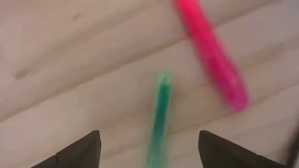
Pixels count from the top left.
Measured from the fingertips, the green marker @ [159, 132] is 0.02 metres away.
